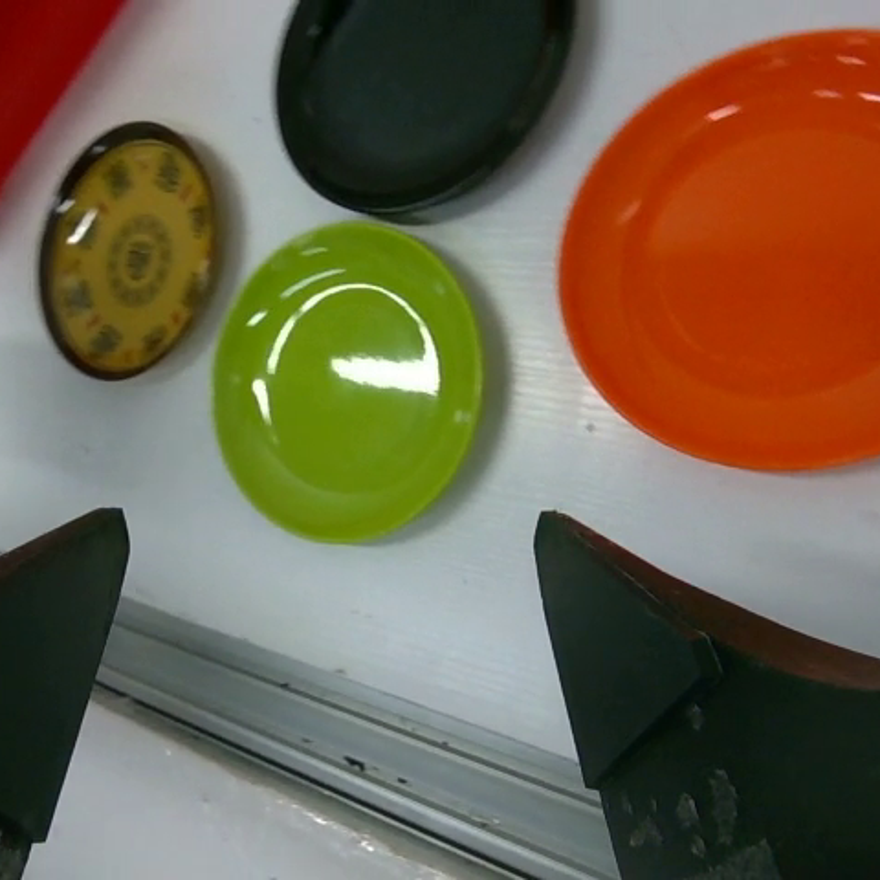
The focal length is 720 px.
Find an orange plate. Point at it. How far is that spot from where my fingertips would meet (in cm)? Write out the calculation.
Where the fingertips would meet: at (327, 527), depth ~ 14.9 cm
Orange plate: at (745, 261), depth ~ 26.2 cm
Forward = object depth - fingertip depth = 26.2 - 14.9 = 11.3 cm
Right of the fingertips ~ 14.9 cm
Down from the fingertips ~ -8.3 cm
Distance = sqrt(forward**2 + right**2 + down**2) = sqrt(11.3**2 + 14.9**2 + (-8.3)**2) = 20.5 cm
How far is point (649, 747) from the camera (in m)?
0.091
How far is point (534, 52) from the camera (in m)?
0.304
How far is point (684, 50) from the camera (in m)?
0.277
